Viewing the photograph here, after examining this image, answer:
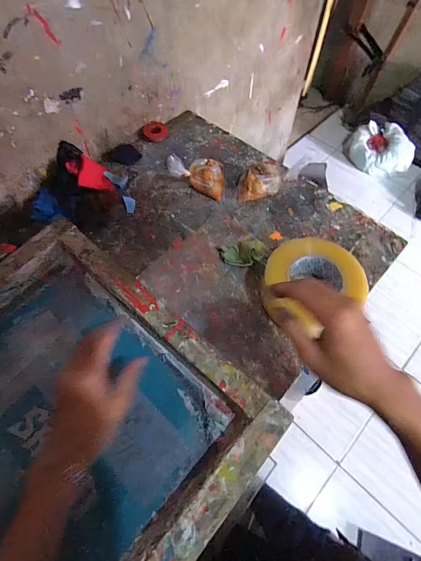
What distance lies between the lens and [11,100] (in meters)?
0.46

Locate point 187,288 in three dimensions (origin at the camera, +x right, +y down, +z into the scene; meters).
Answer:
(-0.038, 0.013, 0.503)

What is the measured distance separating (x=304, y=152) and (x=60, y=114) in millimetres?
1215

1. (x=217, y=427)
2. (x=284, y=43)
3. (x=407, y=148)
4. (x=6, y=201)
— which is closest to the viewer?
(x=217, y=427)

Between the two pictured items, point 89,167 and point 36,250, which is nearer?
point 36,250

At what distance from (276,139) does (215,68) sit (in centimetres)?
45.6

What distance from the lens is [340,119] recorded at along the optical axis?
158.5 cm

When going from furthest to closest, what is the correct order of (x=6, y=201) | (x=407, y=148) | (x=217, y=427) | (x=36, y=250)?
(x=407, y=148) → (x=6, y=201) → (x=36, y=250) → (x=217, y=427)

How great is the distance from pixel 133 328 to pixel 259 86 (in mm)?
750

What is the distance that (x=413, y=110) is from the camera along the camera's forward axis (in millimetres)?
1315

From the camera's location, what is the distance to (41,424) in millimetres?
406

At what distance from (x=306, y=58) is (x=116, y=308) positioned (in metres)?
0.91

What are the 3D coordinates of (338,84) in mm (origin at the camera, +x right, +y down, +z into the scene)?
(631, -968, 1516)

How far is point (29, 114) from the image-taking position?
0.49 metres

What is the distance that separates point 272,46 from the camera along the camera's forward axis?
0.77 metres

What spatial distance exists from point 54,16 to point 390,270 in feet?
4.24

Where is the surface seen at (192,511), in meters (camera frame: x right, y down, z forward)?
(-0.019, 0.246, 0.327)

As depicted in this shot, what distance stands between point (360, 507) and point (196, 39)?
126.5 centimetres

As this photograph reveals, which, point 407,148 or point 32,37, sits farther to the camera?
point 407,148

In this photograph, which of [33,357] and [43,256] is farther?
[43,256]

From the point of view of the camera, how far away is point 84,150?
59.8 centimetres

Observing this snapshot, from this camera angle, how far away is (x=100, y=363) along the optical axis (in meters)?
0.33

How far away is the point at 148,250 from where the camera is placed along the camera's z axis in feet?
1.77
